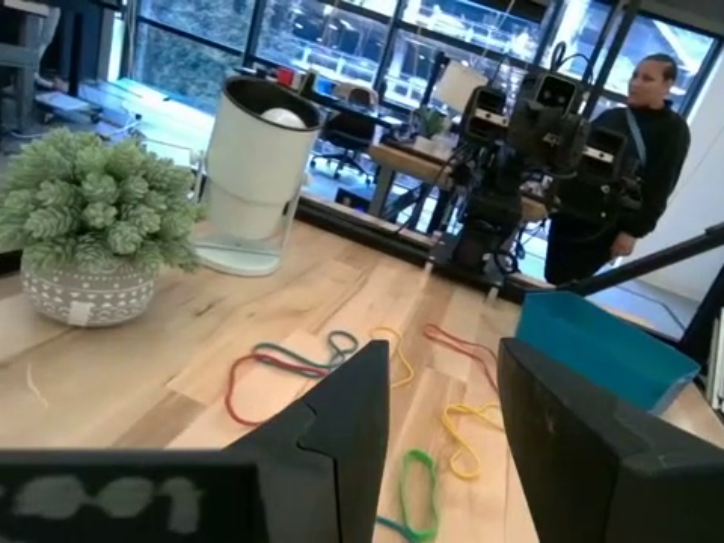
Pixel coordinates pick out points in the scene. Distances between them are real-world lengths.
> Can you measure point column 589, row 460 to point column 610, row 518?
About 0.007 m.
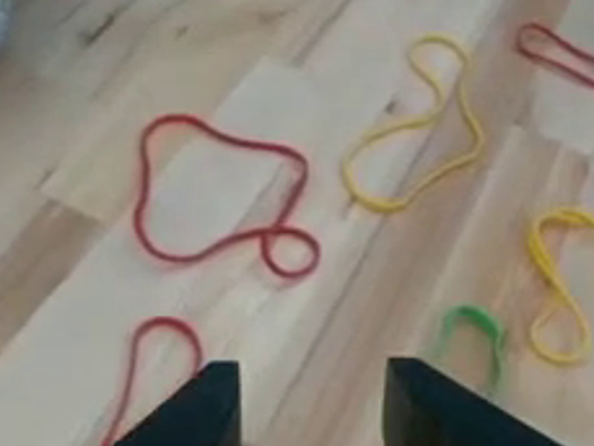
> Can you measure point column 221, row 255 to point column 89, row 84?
About 0.122 m.
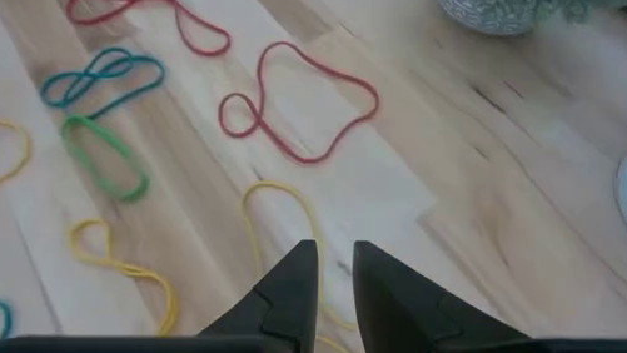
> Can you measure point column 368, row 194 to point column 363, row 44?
About 0.121 m.
